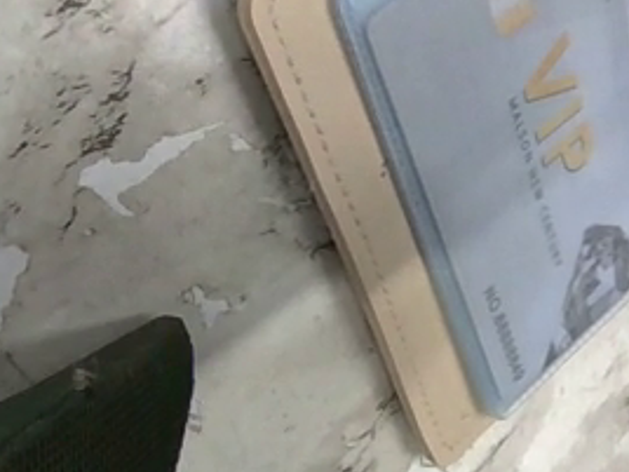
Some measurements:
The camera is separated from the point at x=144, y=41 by 14 cm.
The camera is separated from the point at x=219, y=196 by 15 cm.
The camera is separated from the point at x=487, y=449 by 21 cm.
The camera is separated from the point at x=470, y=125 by 16 cm.
